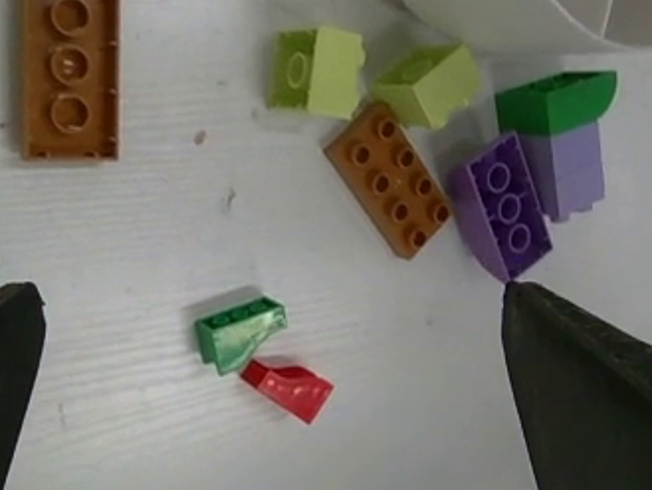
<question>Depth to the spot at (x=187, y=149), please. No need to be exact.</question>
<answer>The spot at (x=187, y=149) sits about 29cm away.</answer>
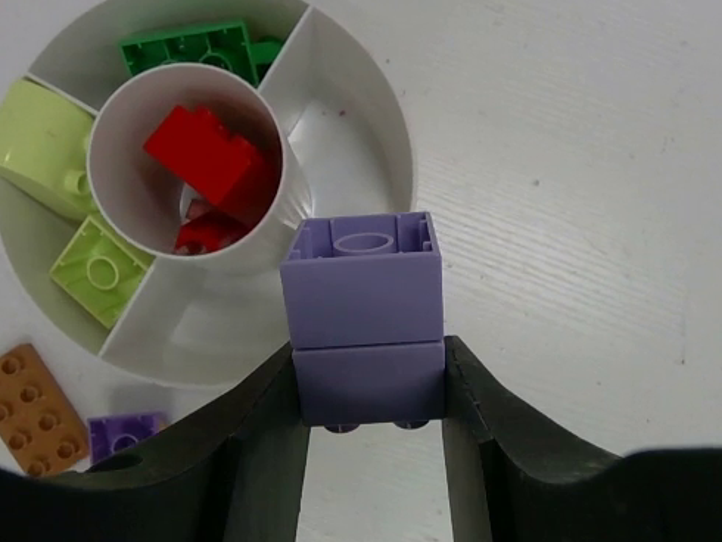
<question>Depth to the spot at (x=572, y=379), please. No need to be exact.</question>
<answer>The spot at (x=572, y=379) sits about 30cm away.</answer>
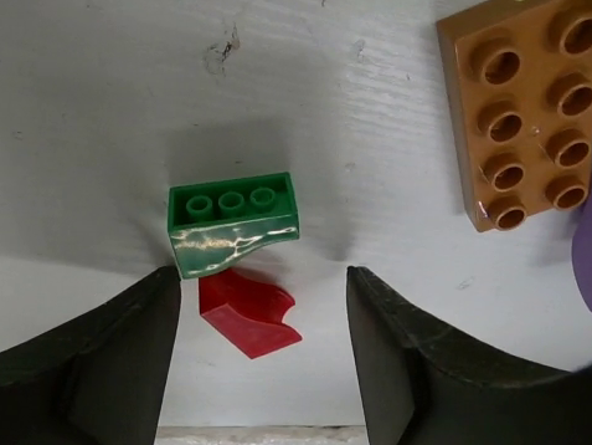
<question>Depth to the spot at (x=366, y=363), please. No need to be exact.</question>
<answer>The spot at (x=366, y=363) sits about 12cm away.</answer>
